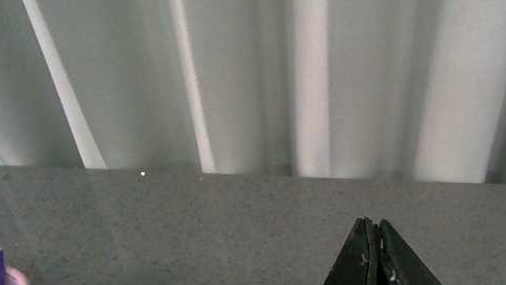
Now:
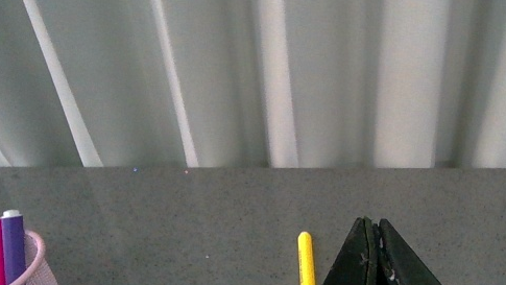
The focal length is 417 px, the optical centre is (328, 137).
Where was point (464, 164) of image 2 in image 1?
out of view
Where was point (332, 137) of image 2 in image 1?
[369, 144]
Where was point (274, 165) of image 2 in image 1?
[302, 174]
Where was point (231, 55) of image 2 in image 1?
[257, 48]
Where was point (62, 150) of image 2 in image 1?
[61, 148]
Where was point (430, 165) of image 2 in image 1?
[480, 180]
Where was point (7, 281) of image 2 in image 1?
out of view
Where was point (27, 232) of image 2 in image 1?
[9, 270]
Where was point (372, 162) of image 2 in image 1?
[414, 174]
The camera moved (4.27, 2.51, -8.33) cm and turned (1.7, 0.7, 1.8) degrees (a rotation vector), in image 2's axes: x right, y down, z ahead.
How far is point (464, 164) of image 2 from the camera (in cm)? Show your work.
Match in image 1: out of view, so can't triangulate
Depth by eye ≈ 67.8 cm
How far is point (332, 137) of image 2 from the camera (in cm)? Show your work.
Match in image 1: (369, 144)
Lens distortion: small
Corrected for the turn = (369, 144) rotated by (-1.7, -0.7, -1.8) degrees = (364, 155)
Shift in x = 364 - 332 = 32 px
Pixels from centre = 364 - 328 = 36 px
Depth = (focal length · move right - pixels from centre · move ahead) / shift = (417 · 4.27 - 36 · (-8.33)) / 32 = (1780.59 - (-299.88)) / 32 = 2080.47 / 32 = 65.0 cm
